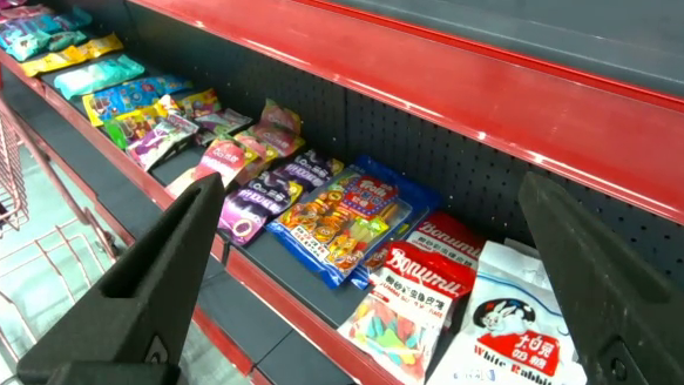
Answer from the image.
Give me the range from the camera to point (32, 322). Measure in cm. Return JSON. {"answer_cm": 109.0}
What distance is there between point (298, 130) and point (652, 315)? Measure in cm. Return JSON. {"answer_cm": 80.3}
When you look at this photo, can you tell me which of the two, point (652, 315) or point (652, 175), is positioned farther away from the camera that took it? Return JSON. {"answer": "point (652, 175)"}
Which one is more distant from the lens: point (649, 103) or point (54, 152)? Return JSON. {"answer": "point (54, 152)"}
